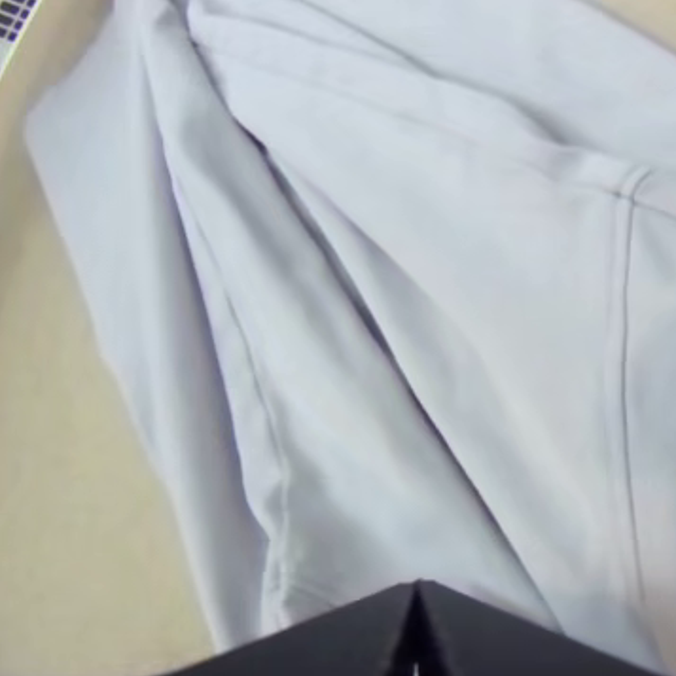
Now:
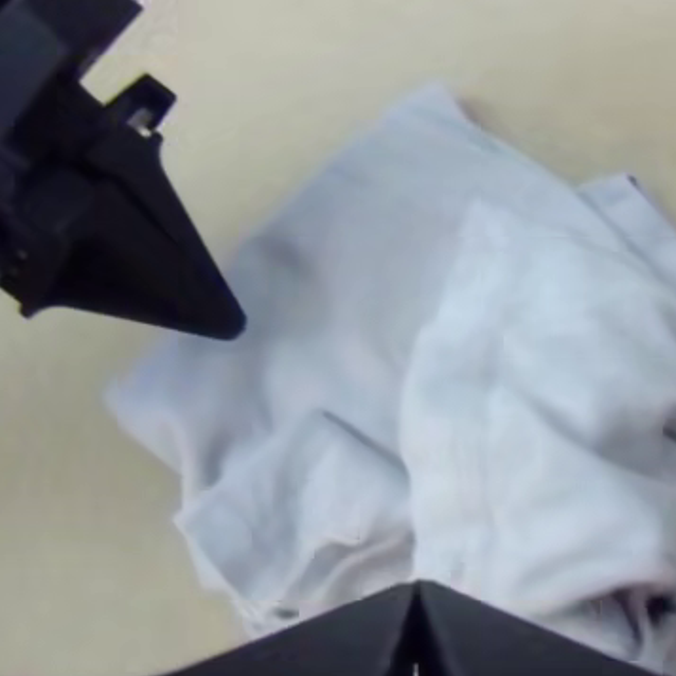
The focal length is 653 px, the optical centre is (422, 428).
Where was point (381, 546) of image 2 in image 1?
hidden
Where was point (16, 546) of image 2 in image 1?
[25, 533]
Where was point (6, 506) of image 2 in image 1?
[16, 487]
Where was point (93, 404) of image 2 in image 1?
[85, 372]
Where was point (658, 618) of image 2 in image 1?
out of view
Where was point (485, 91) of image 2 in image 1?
out of view
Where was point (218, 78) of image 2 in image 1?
out of view
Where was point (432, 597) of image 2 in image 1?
on the gripper
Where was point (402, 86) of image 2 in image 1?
out of view
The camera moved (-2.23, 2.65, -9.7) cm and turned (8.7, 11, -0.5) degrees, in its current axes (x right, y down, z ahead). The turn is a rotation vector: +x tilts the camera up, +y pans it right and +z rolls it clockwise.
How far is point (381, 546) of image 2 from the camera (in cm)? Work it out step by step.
Match in image 1: hidden, so can't triangulate
Depth by eye ≈ 22.1 cm
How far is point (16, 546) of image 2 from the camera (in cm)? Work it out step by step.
Match in image 1: (25, 533)
Lens distortion: too large to triangulate
Depth by eye ≈ 35.3 cm
